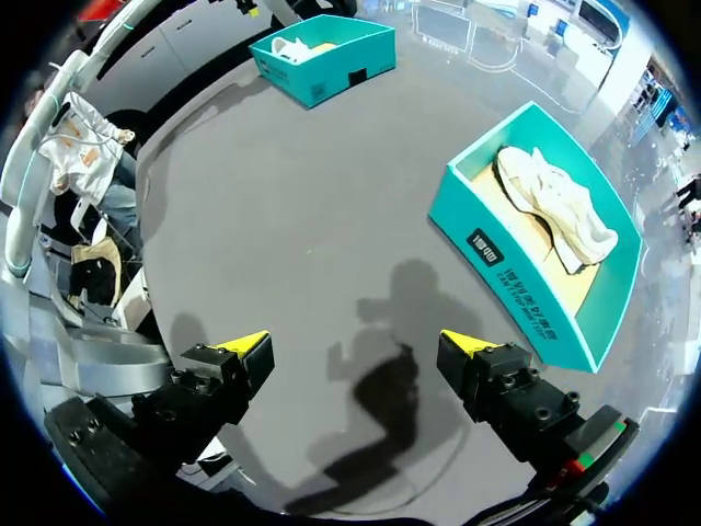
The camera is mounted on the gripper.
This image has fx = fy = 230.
distance from the surface at (276, 218) to the surface at (438, 294), in inches? Roughly is fine.
Answer: Approx. 12 inches
Say which is nearer to the lens: the surface at (460, 122) or the surface at (451, 439).
Answer: The surface at (451, 439)
Find which of the surface at (440, 267) and the surface at (198, 376) lies farther from the camera.
Answer: The surface at (440, 267)
Which is farther from the spot the photo was taken from, the surface at (438, 294) or the surface at (276, 218)?
Answer: The surface at (276, 218)
Along the viewing direction, how far away is the surface at (408, 174), in inches? Roughly is fine.
Answer: Approx. 16 inches
Not the pixel distance, the real one: how far is the surface at (460, 122) from the surface at (198, 376), in inches? Roughly is fine.
Answer: Approx. 23 inches
I want to know how far the surface at (408, 174) is from the surface at (451, 439). [inches] Roughly is fine.
Answer: Approx. 19 inches
